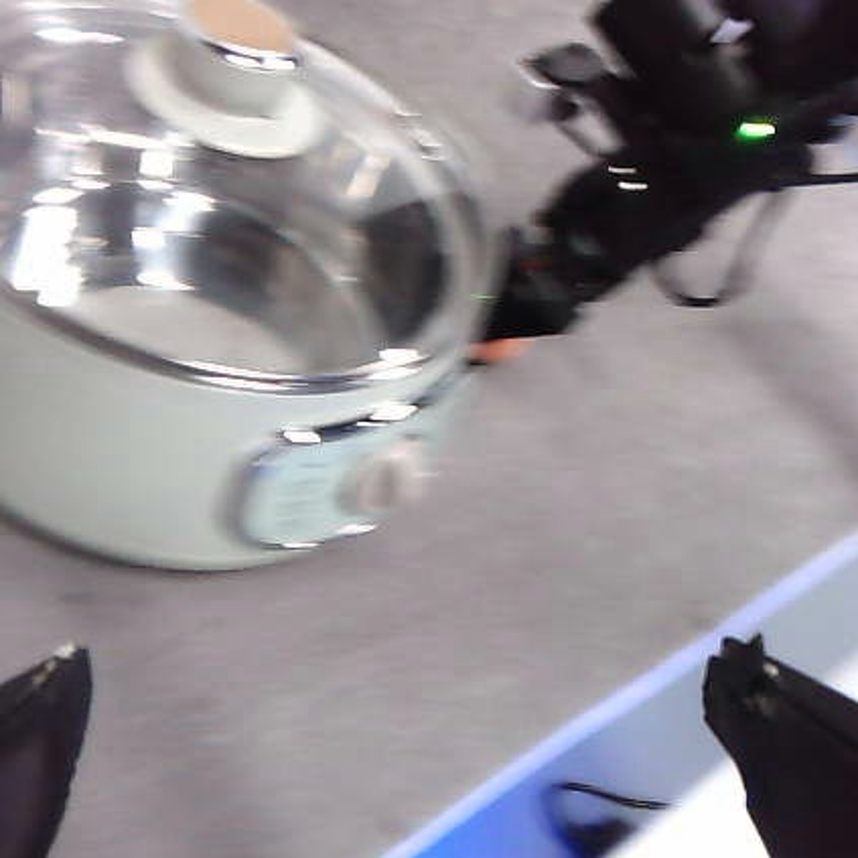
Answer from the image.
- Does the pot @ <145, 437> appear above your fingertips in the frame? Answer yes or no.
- Yes.
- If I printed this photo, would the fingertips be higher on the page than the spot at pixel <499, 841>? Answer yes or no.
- Yes.
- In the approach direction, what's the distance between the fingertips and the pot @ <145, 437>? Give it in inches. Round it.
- Estimated 7 in.
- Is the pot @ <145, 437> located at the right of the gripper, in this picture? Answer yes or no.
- no
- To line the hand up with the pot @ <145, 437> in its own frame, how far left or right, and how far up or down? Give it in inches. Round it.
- You'd move 3 in to the left and 1 in down.
